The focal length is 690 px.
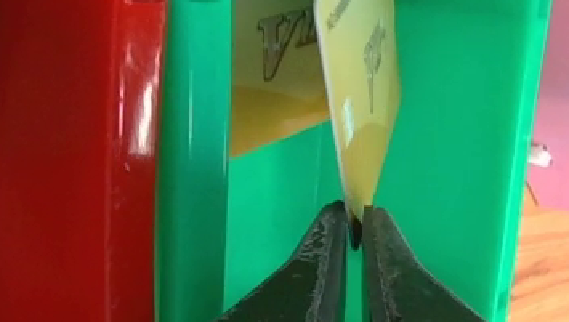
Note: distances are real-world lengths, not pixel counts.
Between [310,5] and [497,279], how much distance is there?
0.10m

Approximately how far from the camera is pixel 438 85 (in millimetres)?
205

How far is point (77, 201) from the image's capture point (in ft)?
0.39

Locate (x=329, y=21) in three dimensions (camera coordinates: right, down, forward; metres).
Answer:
(0.010, -0.030, 0.147)

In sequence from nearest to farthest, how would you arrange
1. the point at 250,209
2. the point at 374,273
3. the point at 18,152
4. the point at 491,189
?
the point at 374,273
the point at 18,152
the point at 491,189
the point at 250,209

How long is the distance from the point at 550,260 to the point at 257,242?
23.6 centimetres

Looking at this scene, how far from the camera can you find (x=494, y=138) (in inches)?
7.71

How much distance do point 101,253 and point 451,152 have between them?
122mm

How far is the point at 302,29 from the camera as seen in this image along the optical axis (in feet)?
0.60

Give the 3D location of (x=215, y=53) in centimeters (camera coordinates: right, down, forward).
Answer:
(-1.1, -1.8, 11.6)

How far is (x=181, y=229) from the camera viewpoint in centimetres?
12.0

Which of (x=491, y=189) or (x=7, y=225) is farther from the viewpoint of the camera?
(x=491, y=189)

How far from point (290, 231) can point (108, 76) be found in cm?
14.8

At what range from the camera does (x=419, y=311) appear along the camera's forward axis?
88mm

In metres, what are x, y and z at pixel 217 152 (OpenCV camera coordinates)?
(-0.011, -0.001, 0.121)

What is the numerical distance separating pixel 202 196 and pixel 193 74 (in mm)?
21

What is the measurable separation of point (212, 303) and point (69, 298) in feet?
0.08

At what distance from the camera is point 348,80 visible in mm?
154

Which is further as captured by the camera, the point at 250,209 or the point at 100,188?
the point at 250,209

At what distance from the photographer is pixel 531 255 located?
383mm

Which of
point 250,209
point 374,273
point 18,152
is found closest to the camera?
point 374,273

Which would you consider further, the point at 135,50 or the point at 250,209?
the point at 250,209

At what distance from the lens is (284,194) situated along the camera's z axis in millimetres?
241
